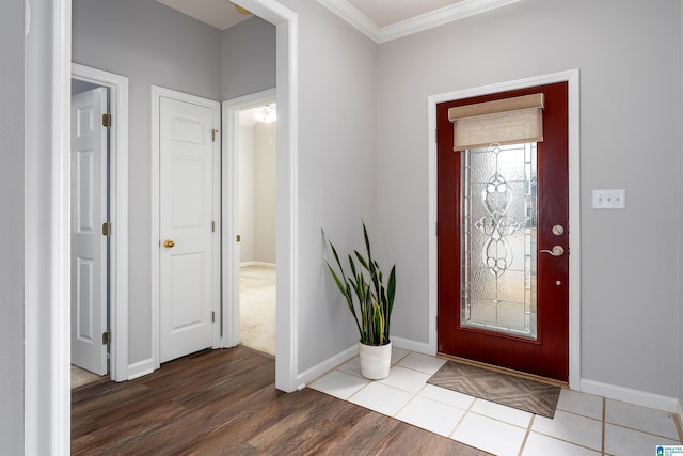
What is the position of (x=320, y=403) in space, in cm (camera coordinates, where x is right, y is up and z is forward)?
(-12, -105, 233)

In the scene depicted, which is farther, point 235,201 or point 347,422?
point 235,201

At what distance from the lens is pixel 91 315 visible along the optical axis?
2756 millimetres

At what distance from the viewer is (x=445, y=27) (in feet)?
9.73

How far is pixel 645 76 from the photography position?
2.26m

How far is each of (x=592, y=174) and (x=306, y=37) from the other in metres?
2.03

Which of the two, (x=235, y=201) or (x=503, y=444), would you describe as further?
(x=235, y=201)

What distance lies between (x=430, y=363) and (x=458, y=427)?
864 mm

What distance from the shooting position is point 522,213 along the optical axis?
269cm

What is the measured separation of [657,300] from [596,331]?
38 cm

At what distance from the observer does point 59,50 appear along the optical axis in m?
1.39

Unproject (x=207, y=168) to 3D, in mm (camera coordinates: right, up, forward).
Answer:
(-1121, 500, 3258)

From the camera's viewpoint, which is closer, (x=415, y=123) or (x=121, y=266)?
(x=121, y=266)

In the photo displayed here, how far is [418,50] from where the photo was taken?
3105 millimetres

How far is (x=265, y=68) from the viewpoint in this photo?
313 centimetres

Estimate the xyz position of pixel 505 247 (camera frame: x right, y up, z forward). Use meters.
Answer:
(1.16, -0.14, 2.76)

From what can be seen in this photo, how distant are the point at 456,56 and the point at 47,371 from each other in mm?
3018

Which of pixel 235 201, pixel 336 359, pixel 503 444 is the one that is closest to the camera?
pixel 503 444

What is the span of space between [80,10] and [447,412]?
3.28m

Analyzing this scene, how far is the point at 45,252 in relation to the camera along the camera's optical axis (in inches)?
39.2

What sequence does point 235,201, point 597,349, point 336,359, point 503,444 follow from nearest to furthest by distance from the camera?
point 503,444, point 597,349, point 336,359, point 235,201

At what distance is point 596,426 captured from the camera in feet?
6.75

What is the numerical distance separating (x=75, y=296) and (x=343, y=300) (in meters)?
1.97
